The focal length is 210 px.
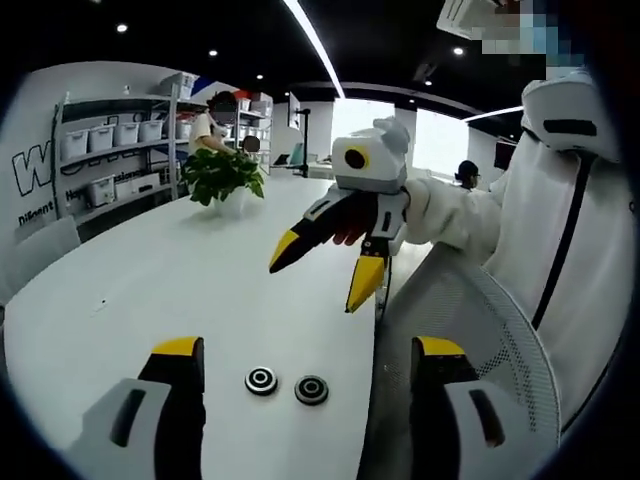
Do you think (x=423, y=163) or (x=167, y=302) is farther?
(x=423, y=163)

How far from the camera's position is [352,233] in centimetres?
25.5

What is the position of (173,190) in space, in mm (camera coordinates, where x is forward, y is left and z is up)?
(2160, 1777, 674)

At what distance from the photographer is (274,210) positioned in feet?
3.125

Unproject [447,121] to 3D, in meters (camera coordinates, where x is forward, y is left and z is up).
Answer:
(4.205, -3.595, 3.342)

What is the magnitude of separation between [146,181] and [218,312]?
254.3 cm

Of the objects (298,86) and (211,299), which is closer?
(211,299)

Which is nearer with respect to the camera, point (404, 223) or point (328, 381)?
point (404, 223)

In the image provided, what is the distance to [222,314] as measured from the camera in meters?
0.358

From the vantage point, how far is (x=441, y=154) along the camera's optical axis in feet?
15.113

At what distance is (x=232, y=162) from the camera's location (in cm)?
77.5

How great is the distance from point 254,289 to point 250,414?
0.273 metres

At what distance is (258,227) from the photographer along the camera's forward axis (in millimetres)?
759

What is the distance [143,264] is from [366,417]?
2.176ft

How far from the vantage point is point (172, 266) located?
48.6cm

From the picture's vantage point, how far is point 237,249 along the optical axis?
0.594m

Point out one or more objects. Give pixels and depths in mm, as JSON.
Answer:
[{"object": "potted plant", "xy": [225, 175], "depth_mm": 759}]

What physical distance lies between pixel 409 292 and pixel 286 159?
7.012 ft
